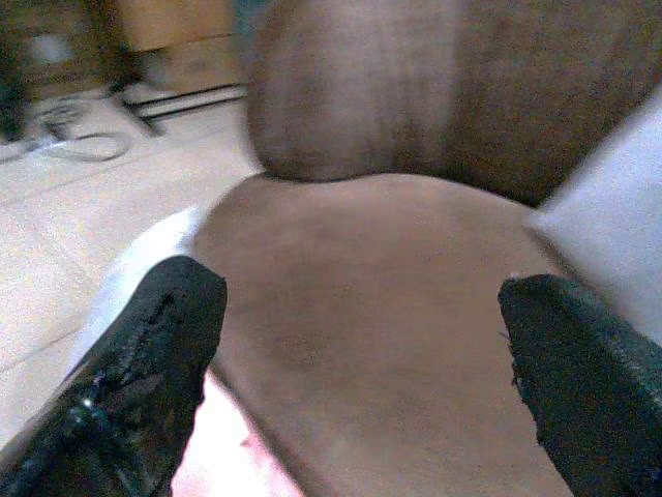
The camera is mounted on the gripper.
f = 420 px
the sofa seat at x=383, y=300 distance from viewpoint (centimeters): 45
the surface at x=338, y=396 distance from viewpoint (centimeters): 38
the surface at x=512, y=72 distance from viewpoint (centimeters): 62
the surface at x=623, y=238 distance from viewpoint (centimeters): 44
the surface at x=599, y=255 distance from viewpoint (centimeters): 46
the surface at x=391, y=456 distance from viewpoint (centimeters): 34
